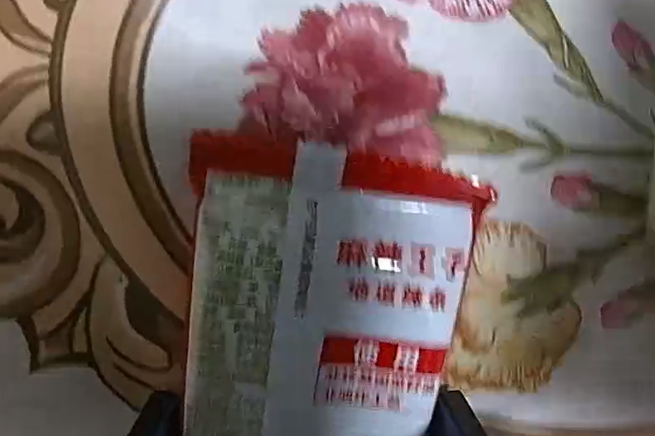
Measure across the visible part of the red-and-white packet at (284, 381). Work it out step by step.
Real span ≈ 5.5 cm
Edges: (187, 374), (436, 393)
Span in the image = √((436 − 187)² + (393 − 374)²) = 250 px
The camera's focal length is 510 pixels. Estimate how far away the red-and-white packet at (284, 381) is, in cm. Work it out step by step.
Depth = focal length × real span ÷ span in the image = 510 × 5.5 ÷ 250 = 11.2 cm
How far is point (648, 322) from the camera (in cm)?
13.0
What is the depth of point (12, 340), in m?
0.120
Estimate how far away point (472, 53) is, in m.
0.116
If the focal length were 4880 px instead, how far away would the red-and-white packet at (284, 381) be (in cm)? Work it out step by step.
Depth = focal length × real span ÷ span in the image = 4880 × 5.5 ÷ 250 = 107.4 cm
